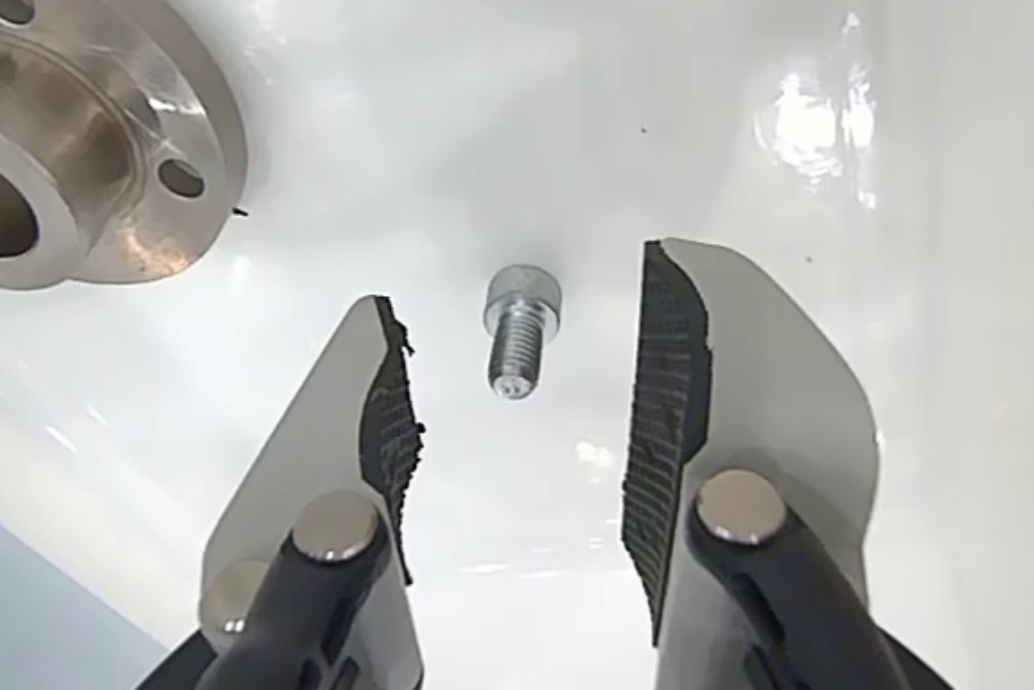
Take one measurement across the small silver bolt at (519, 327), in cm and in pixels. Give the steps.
Physical span ≈ 2.3 cm
Opposite edges: (510, 400), (528, 264)
Span in the image = √((528 - 510)² + (400 - 264)²) = 137 px
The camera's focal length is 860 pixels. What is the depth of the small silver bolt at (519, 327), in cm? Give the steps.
Depth = focal length × physical span / span in the image = 860 × 2.3 / 137 = 14.4 cm
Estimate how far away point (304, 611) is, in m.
0.08
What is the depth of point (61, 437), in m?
0.19
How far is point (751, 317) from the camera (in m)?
0.10
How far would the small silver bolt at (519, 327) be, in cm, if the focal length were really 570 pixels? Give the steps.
Depth = focal length × physical span / span in the image = 570 × 2.3 / 137 = 9.6 cm
